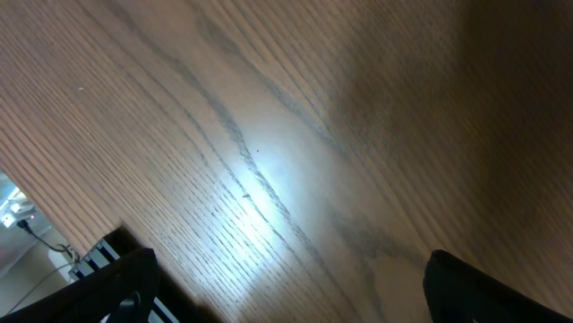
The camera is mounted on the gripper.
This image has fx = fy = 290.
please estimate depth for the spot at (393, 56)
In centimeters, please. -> 20.6 cm
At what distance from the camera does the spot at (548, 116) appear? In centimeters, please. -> 19.7 cm
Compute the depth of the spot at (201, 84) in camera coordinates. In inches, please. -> 9.1 in
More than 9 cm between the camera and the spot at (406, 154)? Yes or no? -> yes
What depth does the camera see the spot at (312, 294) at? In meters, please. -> 0.250 m
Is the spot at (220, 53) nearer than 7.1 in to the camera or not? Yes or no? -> no
